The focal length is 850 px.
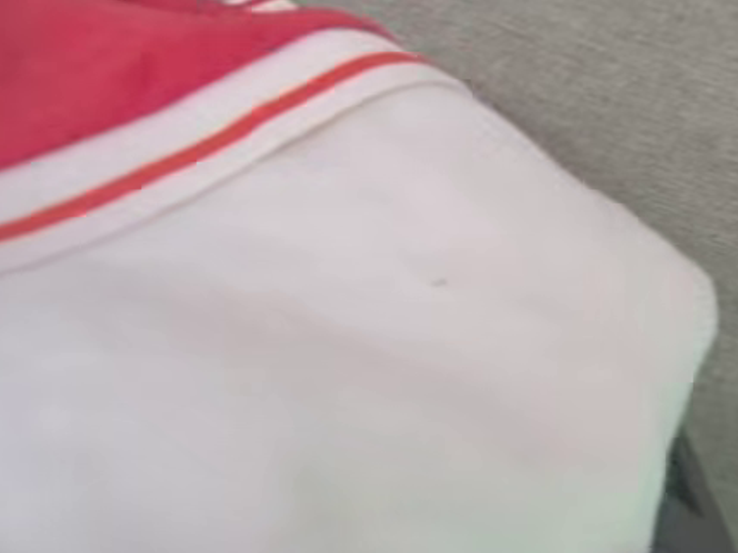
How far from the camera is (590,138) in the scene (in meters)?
0.19

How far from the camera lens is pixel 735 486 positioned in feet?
0.52

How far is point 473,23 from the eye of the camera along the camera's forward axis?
21.3 centimetres

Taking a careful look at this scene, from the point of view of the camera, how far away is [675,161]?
0.19m

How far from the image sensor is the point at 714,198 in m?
0.18

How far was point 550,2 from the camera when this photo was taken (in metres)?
0.21

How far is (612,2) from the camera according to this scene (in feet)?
0.68

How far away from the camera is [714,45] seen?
0.20 metres
